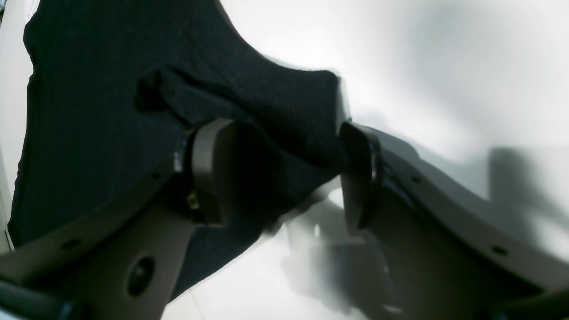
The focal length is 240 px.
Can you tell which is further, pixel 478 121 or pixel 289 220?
pixel 289 220

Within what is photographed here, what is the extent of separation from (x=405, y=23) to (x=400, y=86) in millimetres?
24

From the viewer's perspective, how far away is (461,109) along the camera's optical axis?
0.087 m

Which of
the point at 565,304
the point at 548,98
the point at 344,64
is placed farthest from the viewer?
the point at 344,64

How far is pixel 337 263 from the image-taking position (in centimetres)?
12.0

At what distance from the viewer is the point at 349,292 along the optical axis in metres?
0.118

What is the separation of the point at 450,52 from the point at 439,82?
1.1 cm

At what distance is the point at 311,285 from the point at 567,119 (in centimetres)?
12.1

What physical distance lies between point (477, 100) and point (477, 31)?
2.4 cm

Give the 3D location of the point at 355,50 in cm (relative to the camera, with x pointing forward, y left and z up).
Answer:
(10.4, -3.0, 4.7)

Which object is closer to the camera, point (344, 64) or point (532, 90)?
point (532, 90)

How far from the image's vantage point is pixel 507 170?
8.3cm

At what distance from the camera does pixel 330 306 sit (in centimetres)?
12.3

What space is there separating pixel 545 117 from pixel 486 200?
0.104ft

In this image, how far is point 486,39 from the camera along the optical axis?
0.269ft

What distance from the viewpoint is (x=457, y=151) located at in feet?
0.291

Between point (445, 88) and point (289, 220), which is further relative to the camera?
point (289, 220)

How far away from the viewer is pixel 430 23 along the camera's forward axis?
0.090 meters

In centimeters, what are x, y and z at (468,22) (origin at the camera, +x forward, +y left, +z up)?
(8.4, -6.4, 4.8)

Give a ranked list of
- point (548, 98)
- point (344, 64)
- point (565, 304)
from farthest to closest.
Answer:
point (344, 64)
point (548, 98)
point (565, 304)

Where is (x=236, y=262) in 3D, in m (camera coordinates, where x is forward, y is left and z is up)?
(0.149, 0.030, -0.062)

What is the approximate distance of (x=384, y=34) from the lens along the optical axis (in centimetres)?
9.7

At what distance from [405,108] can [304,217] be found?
0.221 ft
